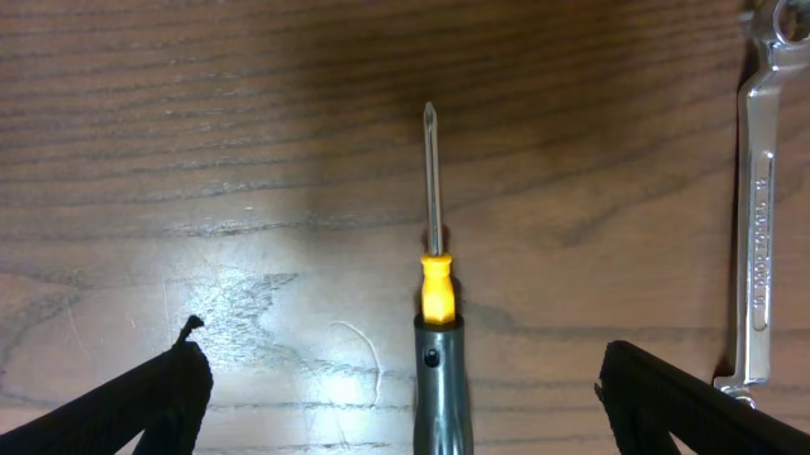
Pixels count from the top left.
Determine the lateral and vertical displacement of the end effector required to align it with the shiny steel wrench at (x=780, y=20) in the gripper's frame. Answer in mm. right 120, up 77
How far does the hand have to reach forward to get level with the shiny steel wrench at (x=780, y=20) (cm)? 7.4
